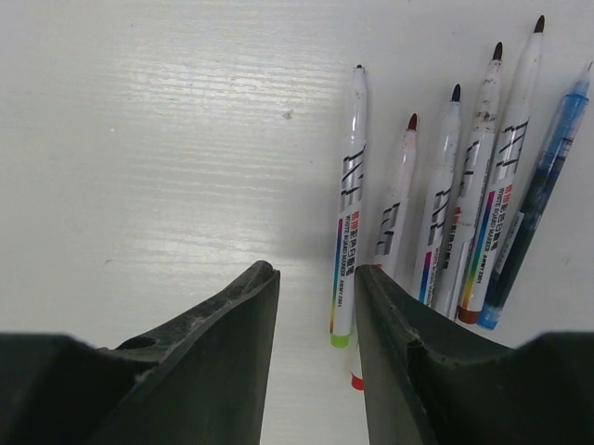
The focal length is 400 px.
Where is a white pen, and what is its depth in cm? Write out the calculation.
Location: (353, 146)
Opposite edges: (340, 347), (359, 65)
Apparent span = sqrt((359 - 340)^2 + (347 - 65)^2) = 283 px
True span ≈ 13.3 cm
Depth = focal length * true span / apparent span = 400 * 13.3 / 283 = 18.8 cm
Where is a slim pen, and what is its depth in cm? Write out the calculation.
Location: (566, 122)
Opposite edges: (484, 326), (589, 64)
Apparent span = sqrt((589 - 484)^2 + (326 - 64)^2) = 282 px
True span ≈ 12.3 cm
Depth = focal length * true span / apparent span = 400 * 12.3 / 282 = 17.4 cm
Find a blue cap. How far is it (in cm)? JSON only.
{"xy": [490, 312], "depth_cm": 19.0}
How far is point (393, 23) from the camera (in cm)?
16.6
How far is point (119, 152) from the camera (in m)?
0.19
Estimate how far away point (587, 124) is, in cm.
17.2
